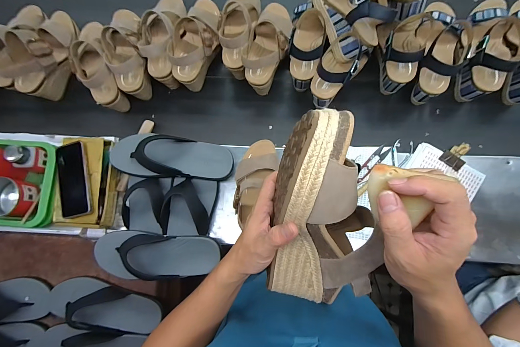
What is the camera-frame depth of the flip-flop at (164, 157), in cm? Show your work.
Edge pixels: (109, 154), (233, 159)
True size across the line of sight ≈ 28.4 cm
Size in pixels = √((233 − 109)² + (159 − 154)²) = 124 px
Focal length ≈ 250 px
Distance from the camera = focal length × true size / size in pixels = 250 × 28.4 / 124 = 57.3 cm
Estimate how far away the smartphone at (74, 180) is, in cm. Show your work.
Edge pixels: (69, 143), (77, 217)
True size across the line of sight ≈ 16.9 cm
Size in pixels = √((77 − 69)² + (217 − 143)²) = 74 px
Distance from the camera = focal length × true size / size in pixels = 250 × 16.9 / 74 = 57.1 cm
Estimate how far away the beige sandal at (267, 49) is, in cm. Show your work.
Edge pixels: (282, 5), (252, 87)
True size across the line of sight ≈ 21.2 cm
Size in pixels = √((282 − 252)² + (87 − 5)²) = 87 px
Distance from the camera = focal length × true size / size in pixels = 250 × 21.2 / 87 = 60.9 cm
